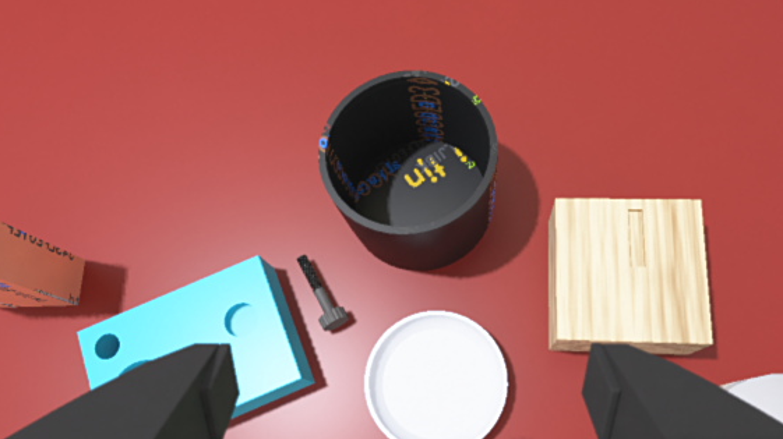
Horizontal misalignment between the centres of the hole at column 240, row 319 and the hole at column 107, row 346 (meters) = 0.07
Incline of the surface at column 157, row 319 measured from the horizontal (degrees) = 0
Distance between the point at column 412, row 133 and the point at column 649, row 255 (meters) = 0.14
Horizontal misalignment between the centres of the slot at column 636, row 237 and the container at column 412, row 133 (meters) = 0.11
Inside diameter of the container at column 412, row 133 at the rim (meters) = 0.07
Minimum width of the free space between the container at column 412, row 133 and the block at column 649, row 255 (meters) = 0.03
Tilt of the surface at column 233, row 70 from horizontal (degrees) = 0
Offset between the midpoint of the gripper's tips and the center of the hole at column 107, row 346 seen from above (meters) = 0.17
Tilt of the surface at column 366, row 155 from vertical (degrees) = 2
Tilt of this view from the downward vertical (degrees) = 23
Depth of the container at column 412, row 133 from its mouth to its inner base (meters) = 0.06
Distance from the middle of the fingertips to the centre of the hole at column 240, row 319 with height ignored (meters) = 0.11
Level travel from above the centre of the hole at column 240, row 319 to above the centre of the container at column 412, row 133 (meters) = 0.11
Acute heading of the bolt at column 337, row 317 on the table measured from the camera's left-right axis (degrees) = 62
